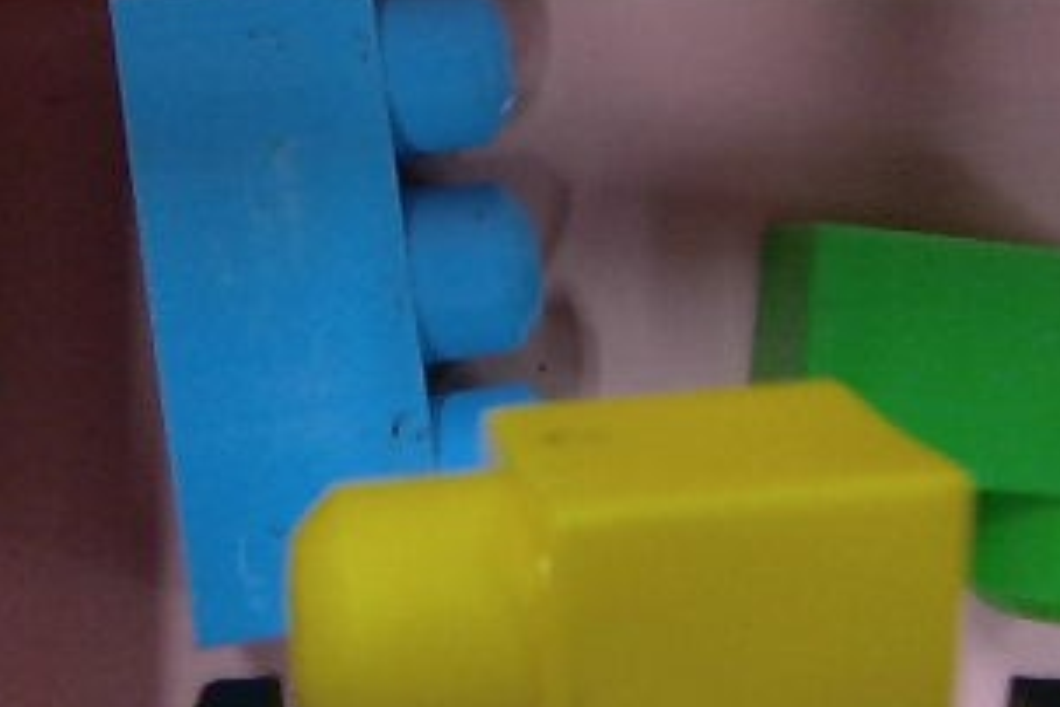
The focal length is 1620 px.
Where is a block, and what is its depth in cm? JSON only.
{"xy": [673, 628], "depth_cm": 14.1}
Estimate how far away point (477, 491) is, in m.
0.154
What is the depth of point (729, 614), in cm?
14.1
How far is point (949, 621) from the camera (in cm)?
14.5
